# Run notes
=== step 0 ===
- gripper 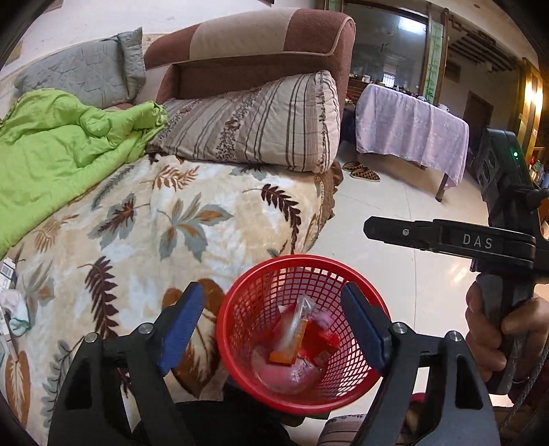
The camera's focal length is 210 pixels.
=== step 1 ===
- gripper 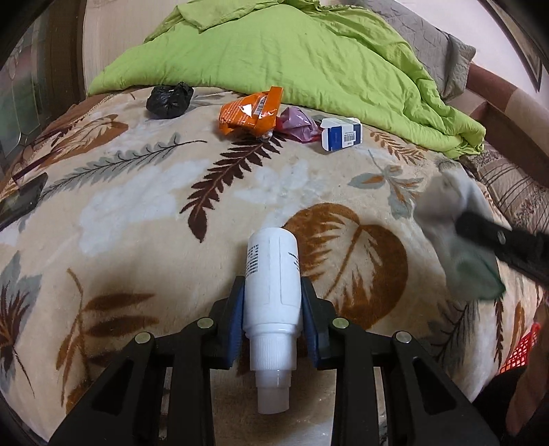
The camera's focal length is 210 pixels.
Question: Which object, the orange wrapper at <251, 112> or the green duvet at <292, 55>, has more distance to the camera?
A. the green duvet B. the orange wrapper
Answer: A.

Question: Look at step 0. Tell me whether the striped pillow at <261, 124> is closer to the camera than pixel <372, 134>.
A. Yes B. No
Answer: A.

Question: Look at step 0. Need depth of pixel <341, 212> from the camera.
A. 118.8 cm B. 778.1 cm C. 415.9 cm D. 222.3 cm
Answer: A.

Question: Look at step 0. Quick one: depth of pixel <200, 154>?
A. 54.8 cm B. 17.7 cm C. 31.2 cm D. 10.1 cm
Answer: A.

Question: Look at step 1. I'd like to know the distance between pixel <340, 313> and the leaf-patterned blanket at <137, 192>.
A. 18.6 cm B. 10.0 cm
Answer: A.

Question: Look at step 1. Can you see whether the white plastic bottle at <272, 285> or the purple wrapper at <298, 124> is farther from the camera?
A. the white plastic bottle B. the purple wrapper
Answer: B.

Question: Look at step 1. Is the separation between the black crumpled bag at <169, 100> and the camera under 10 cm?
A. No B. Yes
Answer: A.

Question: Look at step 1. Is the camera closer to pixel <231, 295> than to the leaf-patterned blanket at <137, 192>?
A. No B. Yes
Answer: B.

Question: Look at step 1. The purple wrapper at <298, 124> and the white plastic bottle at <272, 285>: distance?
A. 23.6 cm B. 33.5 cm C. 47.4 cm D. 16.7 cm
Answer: A.

